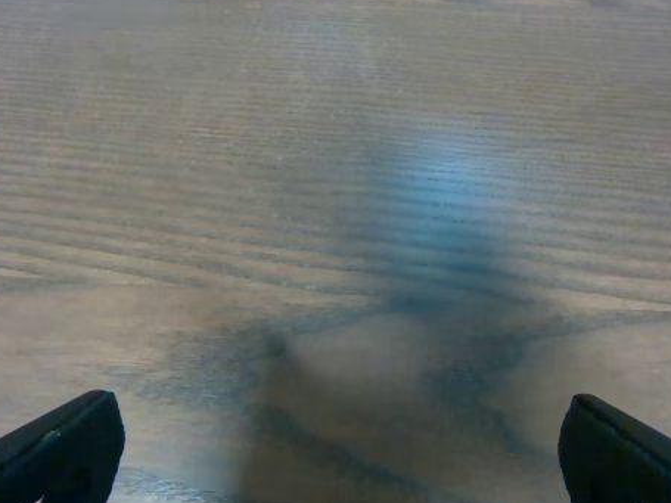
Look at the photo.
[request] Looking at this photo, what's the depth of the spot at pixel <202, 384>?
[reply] 7.1 inches
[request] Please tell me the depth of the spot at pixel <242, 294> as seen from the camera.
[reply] 7.7 inches
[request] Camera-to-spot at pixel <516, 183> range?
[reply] 8.5 inches
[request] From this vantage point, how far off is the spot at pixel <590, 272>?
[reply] 7.8 inches
